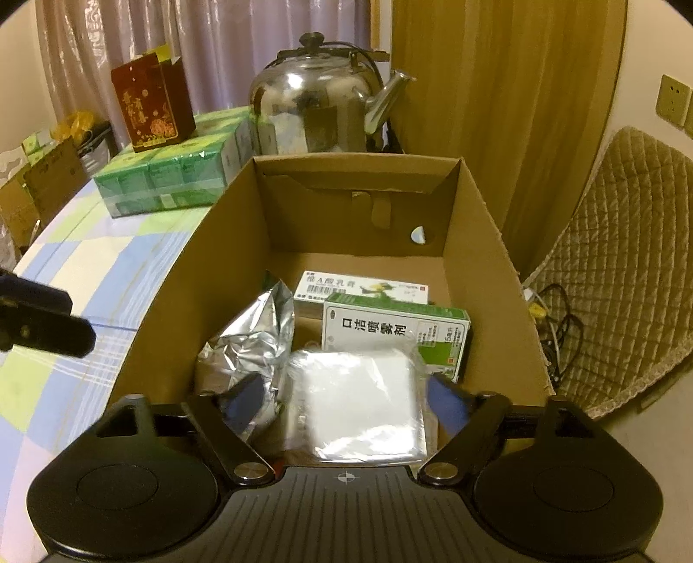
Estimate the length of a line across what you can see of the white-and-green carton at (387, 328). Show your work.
Actual span: about 11.5 cm
Edge pixels: (323, 312), (466, 348)
Span in pixels = sqrt((466 - 323)^2 + (348 - 312)^2) = 147 px
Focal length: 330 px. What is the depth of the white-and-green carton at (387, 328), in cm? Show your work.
Depth = focal length * actual span / span in pixels = 330 * 11.5 / 147 = 25.8 cm
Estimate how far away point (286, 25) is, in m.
0.953
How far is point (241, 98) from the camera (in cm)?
120.5
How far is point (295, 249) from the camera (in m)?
0.378
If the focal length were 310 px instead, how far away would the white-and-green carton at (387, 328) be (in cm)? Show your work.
Depth = focal length * actual span / span in pixels = 310 * 11.5 / 147 = 24.3 cm
